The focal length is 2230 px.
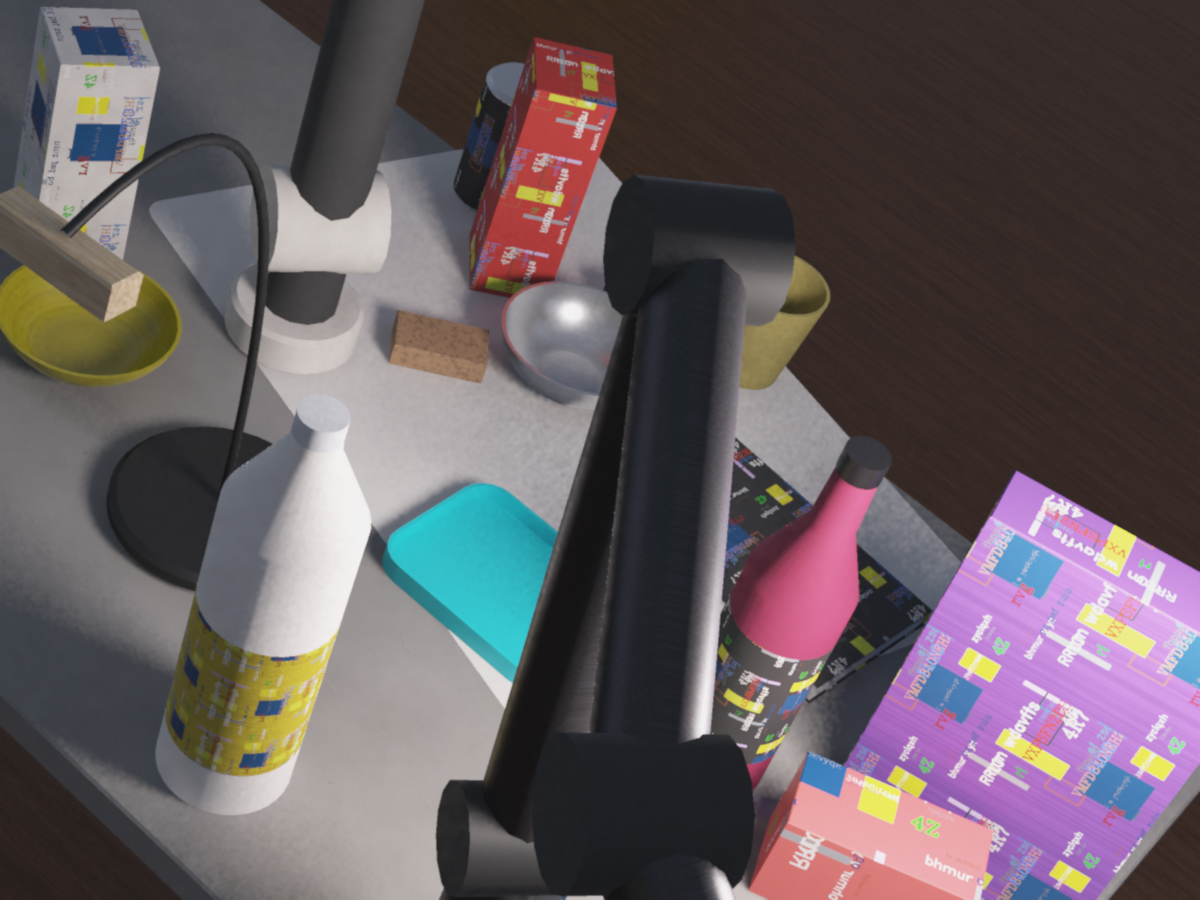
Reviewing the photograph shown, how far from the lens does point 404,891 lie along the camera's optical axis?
1.400 metres

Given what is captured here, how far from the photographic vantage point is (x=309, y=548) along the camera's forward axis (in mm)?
1249

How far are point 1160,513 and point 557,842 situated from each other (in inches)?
98.10

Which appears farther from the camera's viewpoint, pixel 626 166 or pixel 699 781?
pixel 626 166

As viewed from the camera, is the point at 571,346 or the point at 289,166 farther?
the point at 571,346

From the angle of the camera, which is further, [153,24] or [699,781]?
[153,24]

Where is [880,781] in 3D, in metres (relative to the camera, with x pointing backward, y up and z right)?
(-1.518, -0.226, 0.191)

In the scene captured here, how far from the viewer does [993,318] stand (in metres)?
3.461

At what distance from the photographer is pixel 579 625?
1.135 meters

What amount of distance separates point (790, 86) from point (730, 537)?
2203 mm

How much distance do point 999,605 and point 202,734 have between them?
0.499 m

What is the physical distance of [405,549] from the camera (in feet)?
5.276

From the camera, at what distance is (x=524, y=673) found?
1169 millimetres

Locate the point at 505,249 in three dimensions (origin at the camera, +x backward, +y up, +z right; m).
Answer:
(-1.819, 0.164, -0.077)

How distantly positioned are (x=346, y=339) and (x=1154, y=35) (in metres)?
2.975

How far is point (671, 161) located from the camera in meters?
3.512

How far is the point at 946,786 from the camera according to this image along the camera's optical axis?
1494mm

